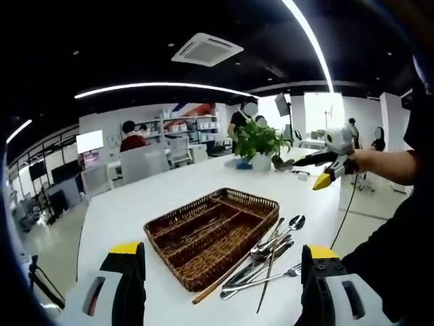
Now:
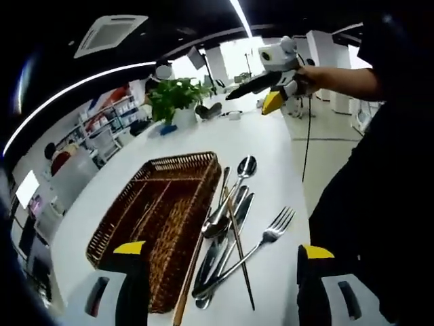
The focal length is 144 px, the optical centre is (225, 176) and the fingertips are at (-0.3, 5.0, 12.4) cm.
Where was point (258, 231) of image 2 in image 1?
[286, 266]
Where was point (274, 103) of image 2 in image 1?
[323, 183]
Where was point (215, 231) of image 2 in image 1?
[259, 255]
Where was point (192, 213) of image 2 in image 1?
[249, 237]
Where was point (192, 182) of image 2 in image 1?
[256, 218]
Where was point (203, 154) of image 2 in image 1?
[269, 201]
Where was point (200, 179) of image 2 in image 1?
[263, 218]
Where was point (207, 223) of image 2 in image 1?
[256, 248]
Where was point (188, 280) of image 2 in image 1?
[224, 277]
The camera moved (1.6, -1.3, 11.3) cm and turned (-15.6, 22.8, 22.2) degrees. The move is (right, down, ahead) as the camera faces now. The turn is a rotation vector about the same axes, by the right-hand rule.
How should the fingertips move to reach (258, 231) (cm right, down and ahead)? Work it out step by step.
Match in image 1: (286, 266)
Lens distortion: too large to triangulate
Depth by eye ≈ 21.5 cm
Right of the camera ≈ 5.2 cm
Down from the camera ≈ 8.9 cm
From the fingertips = (right, down, depth) − fingertips = (5.2, 8.9, 21.5) − (-0.3, 5.0, 12.4) = (5.5, 3.9, 9.1) cm
Between the fingers? no
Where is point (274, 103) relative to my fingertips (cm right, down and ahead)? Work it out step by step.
Match in image 1: (323, 183)
Lens distortion: too large to triangulate
Depth by eye ≈ 19.7 cm
Right of the camera ≈ 7.8 cm
Down from the camera ≈ -11.5 cm
From the fingertips = (right, down, depth) − fingertips = (7.8, -11.5, 19.7) − (-0.3, 5.0, 12.4) = (8.1, -16.5, 7.3) cm
Between the fingers? no
